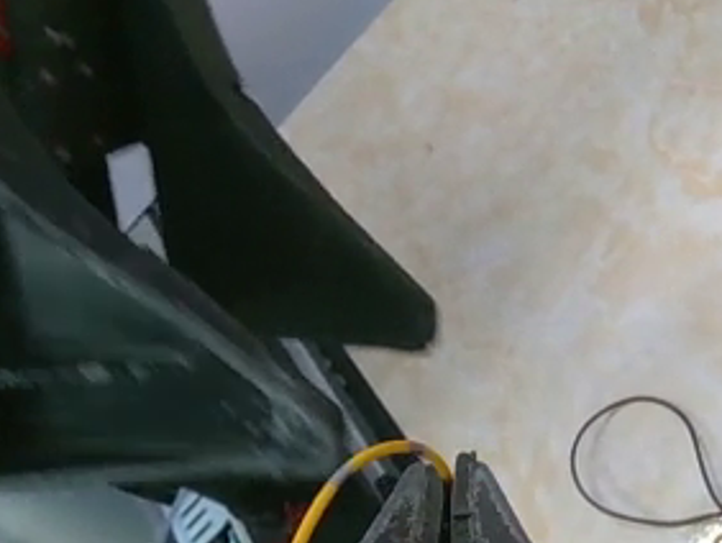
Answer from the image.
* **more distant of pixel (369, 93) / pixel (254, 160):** pixel (369, 93)
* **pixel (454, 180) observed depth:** 58.0 centimetres
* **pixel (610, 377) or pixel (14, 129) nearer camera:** pixel (14, 129)
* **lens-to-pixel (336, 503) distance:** 49.8 centimetres
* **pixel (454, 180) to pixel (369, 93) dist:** 12.5 centimetres
